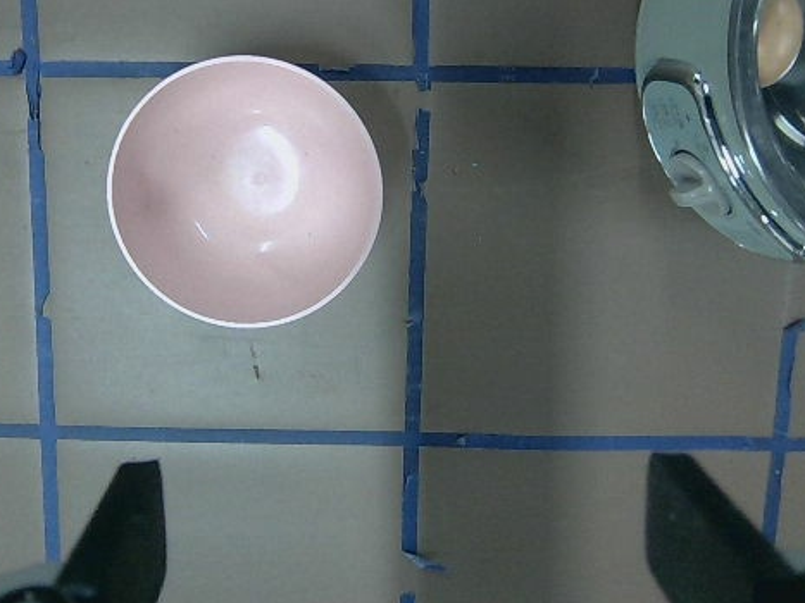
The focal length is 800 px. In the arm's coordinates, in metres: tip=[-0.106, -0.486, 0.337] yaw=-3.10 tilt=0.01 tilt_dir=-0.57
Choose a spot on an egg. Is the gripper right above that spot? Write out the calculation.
Egg: pixel (783, 14)
Where the gripper would land: (368, 246)
Error right in the image ≈ 0.214 m
Error up in the image ≈ 0.118 m
Image right, in the arm's axes = (cos(yaw), sin(yaw)) = (cos(-3.10), sin(-3.10)) = (-0.999, -0.042)
Image up, in the arm's axes = (-sin(yaw), cos(yaw)) = (0.042, -0.999)
Move = error right · image right + error up · image up = 0.214 · (-0.999, -0.042) + 0.118 · (0.042, -0.999) = (-0.209, -0.127) m
New position = tip + move = (-0.106, -0.486) + (-0.209, -0.127) = (-0.315, -0.613) m
Length of the move = √((-0.209)² + (-0.127)²) = 0.245 m
Lined up (within 0.02 m)? 0.245 ≥ 0.02, so no
